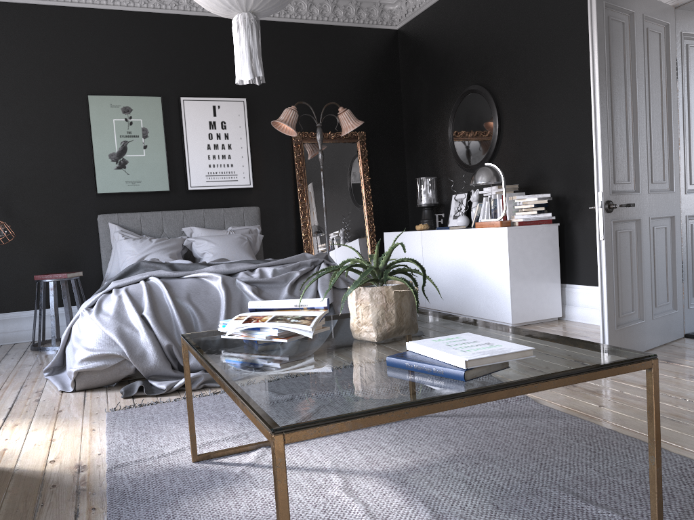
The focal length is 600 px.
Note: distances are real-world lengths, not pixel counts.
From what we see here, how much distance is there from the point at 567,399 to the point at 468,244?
8.93 ft

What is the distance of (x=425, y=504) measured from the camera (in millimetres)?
2056

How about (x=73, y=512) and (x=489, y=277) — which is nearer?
(x=73, y=512)

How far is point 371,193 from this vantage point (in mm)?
7852

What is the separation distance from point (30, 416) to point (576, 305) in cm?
434

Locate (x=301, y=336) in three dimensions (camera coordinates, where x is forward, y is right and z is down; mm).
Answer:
(2123, -159, 229)

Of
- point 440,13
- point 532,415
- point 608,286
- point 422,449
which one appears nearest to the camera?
point 422,449

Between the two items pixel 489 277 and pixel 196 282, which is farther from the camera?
pixel 489 277

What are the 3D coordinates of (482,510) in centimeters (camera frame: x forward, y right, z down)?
(199, 45, 79)

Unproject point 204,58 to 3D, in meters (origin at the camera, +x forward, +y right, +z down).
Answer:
(6.96, -1.65, -2.48)

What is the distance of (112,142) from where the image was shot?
657cm

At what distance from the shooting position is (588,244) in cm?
518

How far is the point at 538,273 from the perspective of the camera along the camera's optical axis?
529cm

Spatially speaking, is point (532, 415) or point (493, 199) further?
point (493, 199)

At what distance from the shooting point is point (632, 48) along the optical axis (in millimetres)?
3899

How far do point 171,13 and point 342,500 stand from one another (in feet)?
20.7

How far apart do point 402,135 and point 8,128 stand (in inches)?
181

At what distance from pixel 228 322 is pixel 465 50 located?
212 inches

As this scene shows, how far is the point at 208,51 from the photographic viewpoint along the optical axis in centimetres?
698

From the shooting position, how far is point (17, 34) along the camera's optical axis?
6230 millimetres

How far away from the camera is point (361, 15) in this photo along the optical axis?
7.66m

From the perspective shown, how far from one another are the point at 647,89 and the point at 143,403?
3.84 meters

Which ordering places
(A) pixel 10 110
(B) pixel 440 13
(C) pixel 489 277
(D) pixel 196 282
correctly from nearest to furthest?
(D) pixel 196 282 → (C) pixel 489 277 → (A) pixel 10 110 → (B) pixel 440 13
